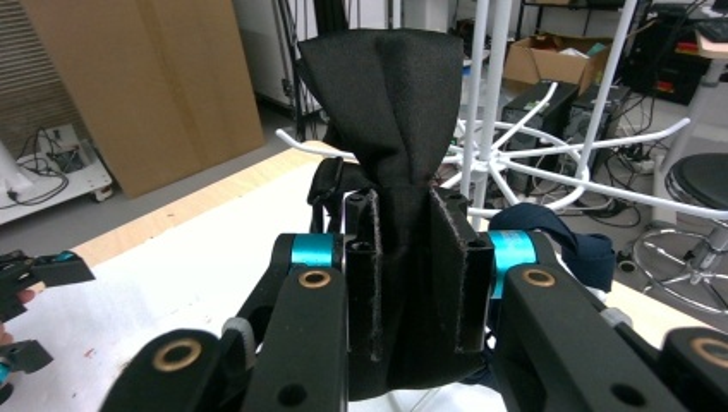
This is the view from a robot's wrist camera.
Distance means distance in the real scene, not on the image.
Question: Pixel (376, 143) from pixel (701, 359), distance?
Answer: About 8.2 cm apart.

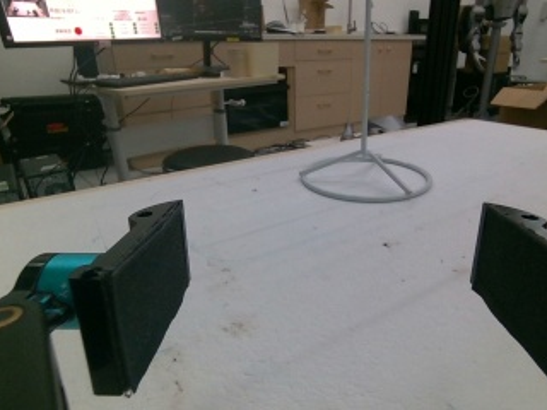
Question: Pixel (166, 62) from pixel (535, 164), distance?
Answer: About 240.0 cm apart.

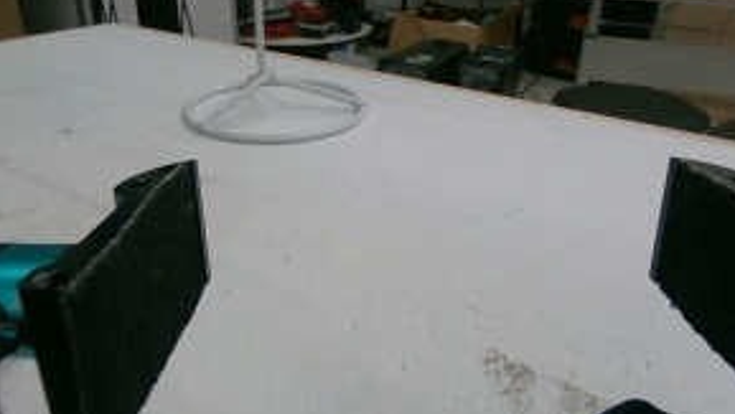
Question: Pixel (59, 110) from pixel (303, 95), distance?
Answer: About 18.6 cm apart.

